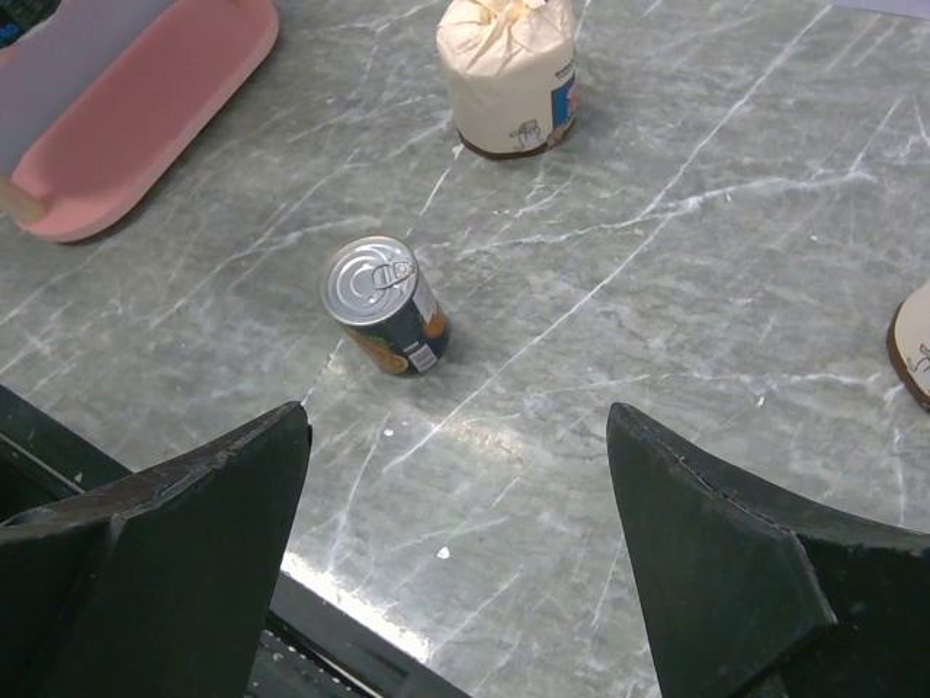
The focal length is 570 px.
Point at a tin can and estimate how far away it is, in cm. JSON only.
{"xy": [379, 297], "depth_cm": 40.0}
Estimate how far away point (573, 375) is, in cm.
46.2
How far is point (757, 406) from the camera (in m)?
0.426
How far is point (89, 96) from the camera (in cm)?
68.3
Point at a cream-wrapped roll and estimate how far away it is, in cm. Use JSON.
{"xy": [504, 50], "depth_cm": 45.5}
